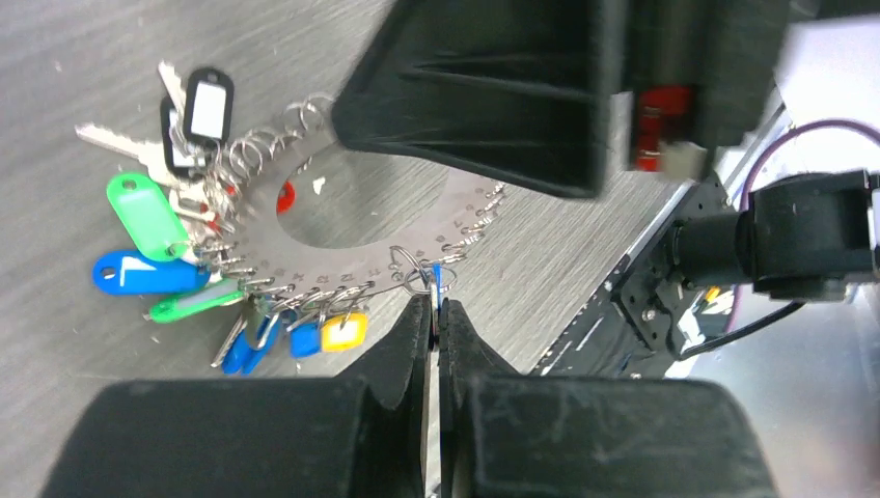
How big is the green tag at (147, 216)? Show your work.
Physical size ~ 4.8 cm
Edge pixels: (122, 174), (173, 259)
Size in the image = sqrt((173 - 122)**2 + (259 - 174)**2) = 99 px
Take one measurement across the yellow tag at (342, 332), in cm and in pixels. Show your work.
Physical size ~ 2.1 cm
Edge pixels: (322, 332), (365, 332)
Size in the image = 365 - 322 = 43 px
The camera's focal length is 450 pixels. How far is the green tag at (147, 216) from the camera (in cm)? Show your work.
Distance = focal length * physical size / size in the image = 450 * 4.8 / 99 = 21.8 cm
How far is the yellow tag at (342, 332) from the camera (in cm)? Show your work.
Distance = focal length * physical size / size in the image = 450 * 2.1 / 43 = 22.0 cm
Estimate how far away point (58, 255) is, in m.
0.202
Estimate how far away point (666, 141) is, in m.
0.089
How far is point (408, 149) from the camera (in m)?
0.123
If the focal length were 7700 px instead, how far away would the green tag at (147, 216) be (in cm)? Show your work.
Distance = focal length * physical size / size in the image = 7700 * 4.8 / 99 = 373.3 cm
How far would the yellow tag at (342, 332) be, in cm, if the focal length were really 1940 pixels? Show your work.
Distance = focal length * physical size / size in the image = 1940 * 2.1 / 43 = 94.7 cm
